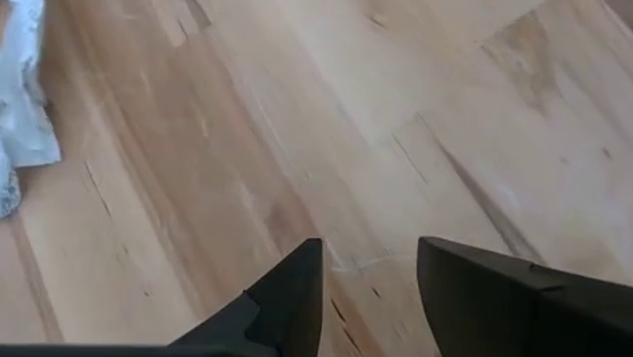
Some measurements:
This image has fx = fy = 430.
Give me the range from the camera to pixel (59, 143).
176 millimetres
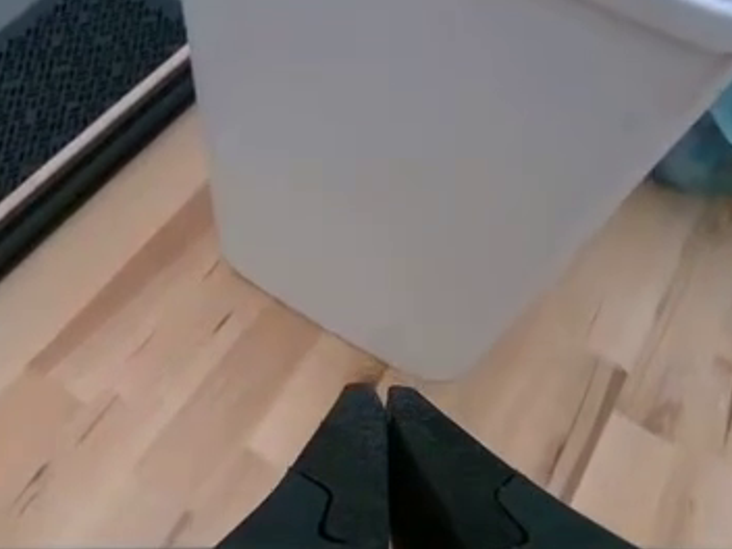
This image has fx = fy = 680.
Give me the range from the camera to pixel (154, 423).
376 millimetres
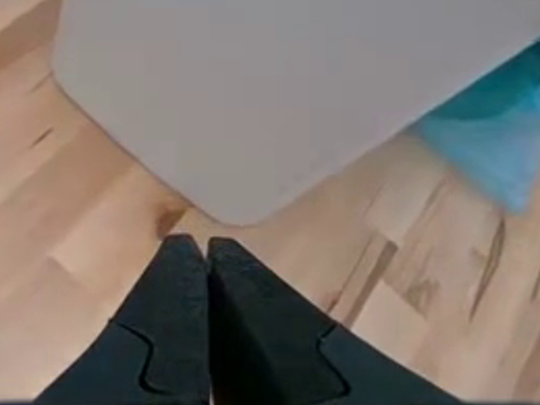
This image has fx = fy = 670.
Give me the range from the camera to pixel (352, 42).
282 millimetres
